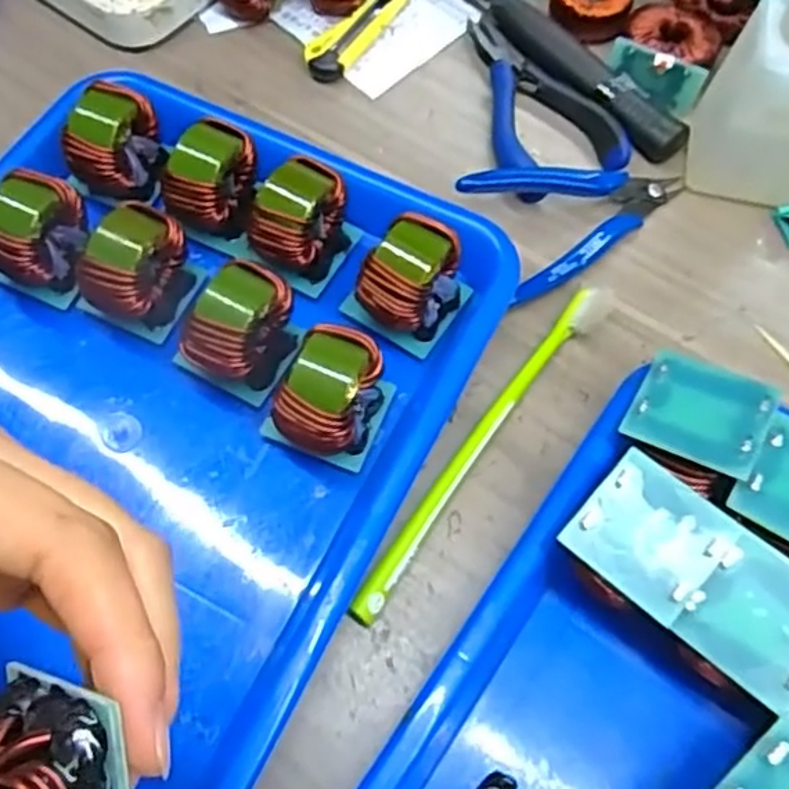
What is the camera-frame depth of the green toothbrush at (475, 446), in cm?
34.6
